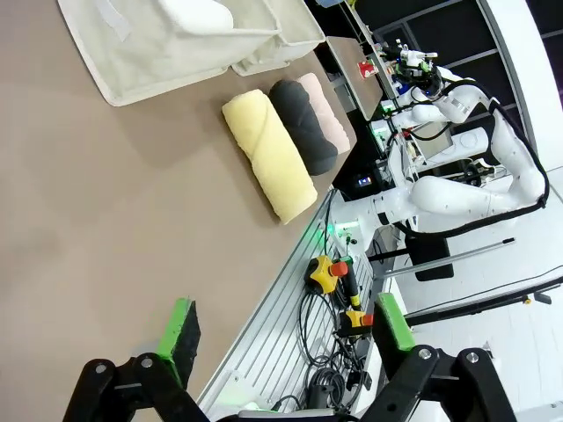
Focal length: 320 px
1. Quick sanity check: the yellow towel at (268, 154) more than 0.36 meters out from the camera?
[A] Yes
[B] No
A
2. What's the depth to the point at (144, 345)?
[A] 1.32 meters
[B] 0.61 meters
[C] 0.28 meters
C
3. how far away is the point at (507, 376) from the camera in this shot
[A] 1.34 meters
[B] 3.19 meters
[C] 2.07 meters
C
